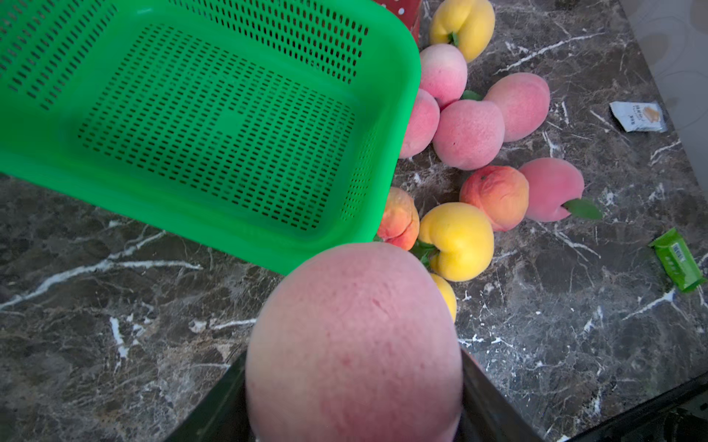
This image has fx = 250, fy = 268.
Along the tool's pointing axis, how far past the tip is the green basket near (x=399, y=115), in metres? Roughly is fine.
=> approx. 0.19 m
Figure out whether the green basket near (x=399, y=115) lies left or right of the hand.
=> right
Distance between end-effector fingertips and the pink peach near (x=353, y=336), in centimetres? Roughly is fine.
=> approx. 3 cm
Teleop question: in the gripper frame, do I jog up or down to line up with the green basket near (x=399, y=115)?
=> up
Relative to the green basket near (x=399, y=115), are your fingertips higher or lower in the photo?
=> lower
